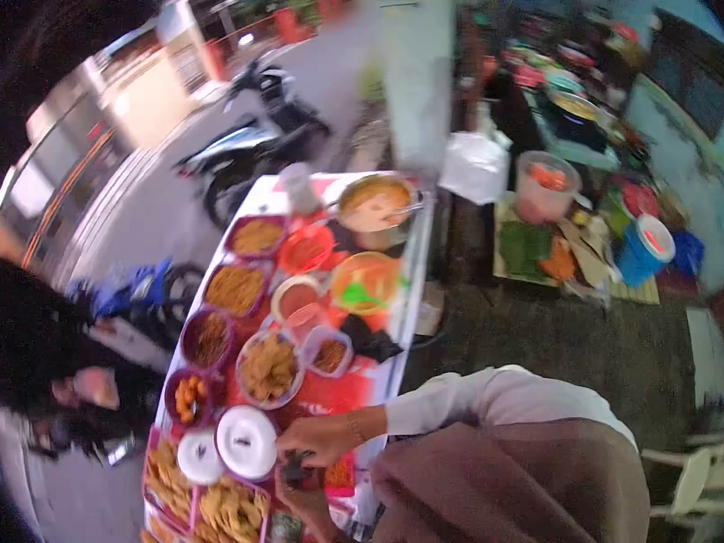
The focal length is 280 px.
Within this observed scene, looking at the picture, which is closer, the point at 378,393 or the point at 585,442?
the point at 585,442

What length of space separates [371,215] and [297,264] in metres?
0.298

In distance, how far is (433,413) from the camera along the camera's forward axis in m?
0.341

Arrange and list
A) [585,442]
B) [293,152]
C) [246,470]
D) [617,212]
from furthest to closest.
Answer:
[293,152] → [617,212] → [246,470] → [585,442]

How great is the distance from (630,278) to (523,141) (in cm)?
87.0

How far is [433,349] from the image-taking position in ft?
4.681

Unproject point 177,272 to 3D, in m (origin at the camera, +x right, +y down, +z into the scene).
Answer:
(-1.170, 0.000, 1.475)

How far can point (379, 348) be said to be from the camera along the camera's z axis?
2.424 feet

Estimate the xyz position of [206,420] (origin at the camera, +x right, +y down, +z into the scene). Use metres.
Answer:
(-0.513, 0.473, 0.699)

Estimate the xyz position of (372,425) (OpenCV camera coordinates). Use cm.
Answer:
(1.1, 20.4, 32.8)

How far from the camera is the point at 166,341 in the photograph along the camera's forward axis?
132.3 cm

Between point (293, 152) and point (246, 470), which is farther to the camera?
point (293, 152)

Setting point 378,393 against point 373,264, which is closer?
point 378,393

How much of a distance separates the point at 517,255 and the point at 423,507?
1076mm

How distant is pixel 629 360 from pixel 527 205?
0.962m

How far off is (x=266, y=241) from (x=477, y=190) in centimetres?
73.7

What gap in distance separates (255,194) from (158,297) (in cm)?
78.4

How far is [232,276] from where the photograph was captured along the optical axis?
0.937m

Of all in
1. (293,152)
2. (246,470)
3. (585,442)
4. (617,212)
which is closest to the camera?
(585,442)

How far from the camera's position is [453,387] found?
0.353 metres

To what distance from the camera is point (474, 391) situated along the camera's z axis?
1.105 ft

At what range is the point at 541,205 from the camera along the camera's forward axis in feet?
3.296

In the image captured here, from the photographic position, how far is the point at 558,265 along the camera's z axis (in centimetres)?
93.0
